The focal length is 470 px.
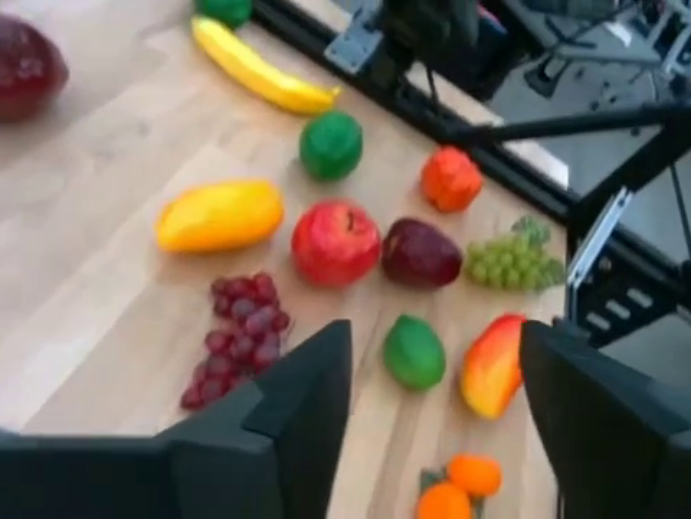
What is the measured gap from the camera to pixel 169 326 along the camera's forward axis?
1.228 feet

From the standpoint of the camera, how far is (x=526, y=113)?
2836mm

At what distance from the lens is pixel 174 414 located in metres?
0.342

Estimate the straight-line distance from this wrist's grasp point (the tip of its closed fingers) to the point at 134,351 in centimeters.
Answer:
30.6

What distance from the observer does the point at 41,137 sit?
1.382 feet

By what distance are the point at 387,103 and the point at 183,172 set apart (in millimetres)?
318

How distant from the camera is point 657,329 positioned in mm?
2098

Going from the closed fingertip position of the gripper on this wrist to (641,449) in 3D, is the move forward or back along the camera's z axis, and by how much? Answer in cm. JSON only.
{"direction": "back", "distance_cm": 4.9}

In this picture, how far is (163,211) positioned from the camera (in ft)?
1.273

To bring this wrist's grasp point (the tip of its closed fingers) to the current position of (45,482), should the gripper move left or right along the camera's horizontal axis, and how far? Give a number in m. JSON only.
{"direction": "left", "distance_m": 0.045}

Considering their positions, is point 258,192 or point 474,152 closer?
point 258,192

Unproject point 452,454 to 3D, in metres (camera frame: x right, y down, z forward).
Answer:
(0.096, 0.174, 0.407)

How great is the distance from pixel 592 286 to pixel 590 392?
2.501 ft

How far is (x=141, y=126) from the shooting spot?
0.471 m

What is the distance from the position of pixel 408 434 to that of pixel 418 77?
21.09 inches

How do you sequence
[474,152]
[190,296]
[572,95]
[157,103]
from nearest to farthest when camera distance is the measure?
[190,296]
[157,103]
[474,152]
[572,95]

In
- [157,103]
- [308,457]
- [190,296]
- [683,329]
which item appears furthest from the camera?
[683,329]

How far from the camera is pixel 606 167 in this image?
279.4 cm

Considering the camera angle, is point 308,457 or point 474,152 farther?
point 474,152

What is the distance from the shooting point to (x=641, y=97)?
11.218 ft

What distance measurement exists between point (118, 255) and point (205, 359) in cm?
11.0

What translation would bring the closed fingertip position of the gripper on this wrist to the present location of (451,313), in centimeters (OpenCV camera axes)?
(9.4, 3.9, 39.1)

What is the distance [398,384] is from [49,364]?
0.876ft

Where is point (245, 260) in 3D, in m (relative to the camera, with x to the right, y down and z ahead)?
(-0.089, 0.001, 0.435)

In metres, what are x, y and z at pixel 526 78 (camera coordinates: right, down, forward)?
(1.239, -1.240, 3.088)

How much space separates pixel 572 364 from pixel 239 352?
0.292 metres

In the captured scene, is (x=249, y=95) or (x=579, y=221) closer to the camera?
(x=249, y=95)
